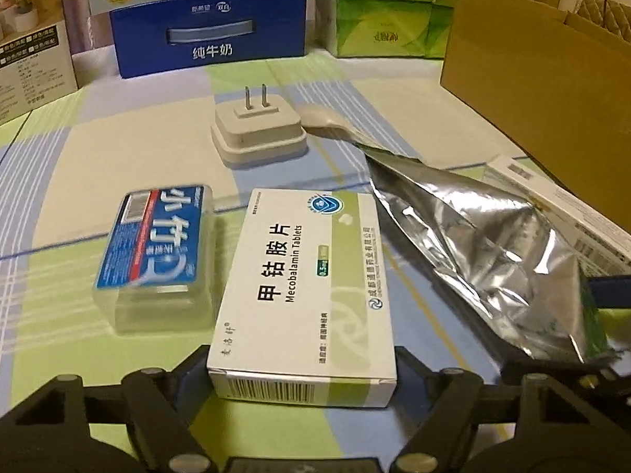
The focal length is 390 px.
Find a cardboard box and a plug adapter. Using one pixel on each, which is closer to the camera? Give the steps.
Cardboard box: at (626, 134), depth: about 19.8 cm
Plug adapter: at (250, 134), depth: about 25.3 cm
Compare the depths: 19.8 < 25.3
Closer: cardboard box
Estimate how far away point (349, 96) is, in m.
0.357
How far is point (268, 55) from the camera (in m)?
0.420
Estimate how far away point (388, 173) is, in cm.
20.0
